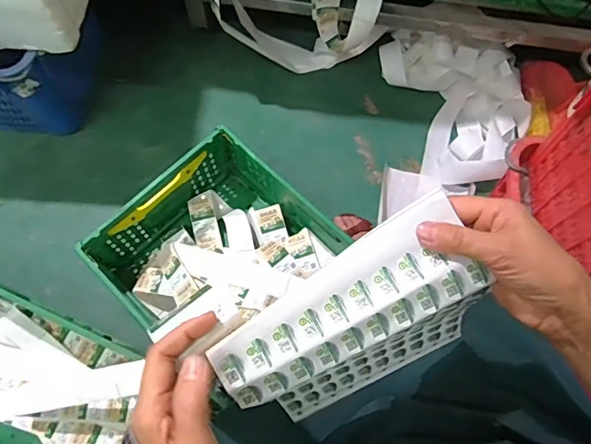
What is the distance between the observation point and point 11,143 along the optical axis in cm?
130.9

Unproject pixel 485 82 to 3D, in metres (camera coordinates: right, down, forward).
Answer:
(0.492, -0.360, 1.192)

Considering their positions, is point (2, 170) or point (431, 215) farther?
point (2, 170)

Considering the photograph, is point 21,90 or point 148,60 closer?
point 21,90

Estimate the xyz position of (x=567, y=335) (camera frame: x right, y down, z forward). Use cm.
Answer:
(19.3, 8.1, 32.7)

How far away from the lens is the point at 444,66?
1.27m

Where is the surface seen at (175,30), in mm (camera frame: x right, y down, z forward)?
(-336, -538, 1291)

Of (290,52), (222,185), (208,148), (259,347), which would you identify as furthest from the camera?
(290,52)

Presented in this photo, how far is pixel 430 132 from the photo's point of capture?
123.9 cm

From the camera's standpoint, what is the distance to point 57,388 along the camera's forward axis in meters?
0.98

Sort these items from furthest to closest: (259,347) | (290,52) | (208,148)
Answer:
(290,52) > (208,148) > (259,347)

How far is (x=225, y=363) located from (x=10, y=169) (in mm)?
1272

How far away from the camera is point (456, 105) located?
4.043 ft

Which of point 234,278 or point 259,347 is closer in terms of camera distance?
point 259,347

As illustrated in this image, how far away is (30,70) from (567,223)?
3.524 ft

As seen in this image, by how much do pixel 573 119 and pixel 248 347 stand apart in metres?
0.71

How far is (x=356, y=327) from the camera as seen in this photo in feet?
1.09

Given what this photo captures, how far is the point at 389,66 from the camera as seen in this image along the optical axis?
1.25m

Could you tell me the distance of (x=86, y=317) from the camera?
102.5 centimetres

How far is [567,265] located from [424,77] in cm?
109.5

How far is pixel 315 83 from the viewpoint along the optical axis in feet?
4.32

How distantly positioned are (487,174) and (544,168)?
0.810 feet

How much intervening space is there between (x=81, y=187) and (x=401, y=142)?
0.84 metres
